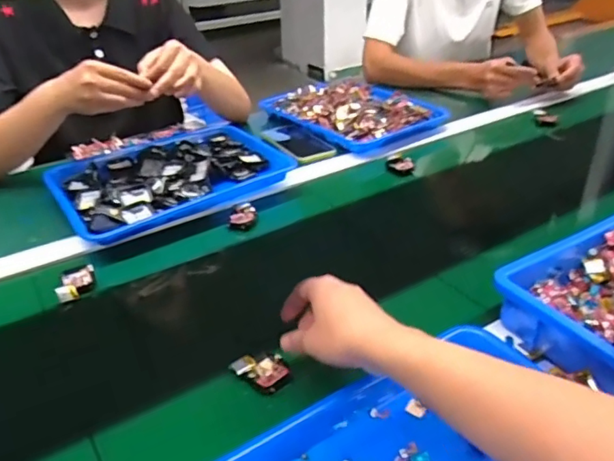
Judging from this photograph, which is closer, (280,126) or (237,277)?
(280,126)

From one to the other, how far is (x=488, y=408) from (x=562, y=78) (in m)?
0.924

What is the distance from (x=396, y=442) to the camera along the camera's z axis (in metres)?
0.449

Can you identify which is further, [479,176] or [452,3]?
[479,176]

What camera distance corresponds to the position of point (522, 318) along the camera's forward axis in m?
0.532

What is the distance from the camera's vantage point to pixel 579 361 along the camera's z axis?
48.3cm

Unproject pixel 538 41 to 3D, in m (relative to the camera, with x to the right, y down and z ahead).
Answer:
(0.558, -0.456, 1.305)

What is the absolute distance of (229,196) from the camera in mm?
799

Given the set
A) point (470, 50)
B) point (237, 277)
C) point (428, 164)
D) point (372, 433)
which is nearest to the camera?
point (372, 433)

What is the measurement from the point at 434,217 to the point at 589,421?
4.468 feet

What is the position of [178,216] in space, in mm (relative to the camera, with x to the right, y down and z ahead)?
(-176, -19, 742)

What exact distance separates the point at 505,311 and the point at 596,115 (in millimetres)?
964

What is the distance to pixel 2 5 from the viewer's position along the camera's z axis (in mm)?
898

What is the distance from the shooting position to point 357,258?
1.886 m

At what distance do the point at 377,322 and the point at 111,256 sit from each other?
16.57 inches

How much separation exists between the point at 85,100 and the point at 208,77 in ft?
0.709

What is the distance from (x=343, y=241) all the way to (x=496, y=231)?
0.511m

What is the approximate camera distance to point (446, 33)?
1.283m

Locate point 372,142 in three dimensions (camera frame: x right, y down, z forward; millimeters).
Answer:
(112, -151, 935)

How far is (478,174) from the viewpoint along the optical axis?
1.578 metres

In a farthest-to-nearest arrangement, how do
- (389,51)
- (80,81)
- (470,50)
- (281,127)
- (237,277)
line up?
(237,277) > (470,50) > (389,51) > (281,127) > (80,81)

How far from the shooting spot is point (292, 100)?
3.527ft
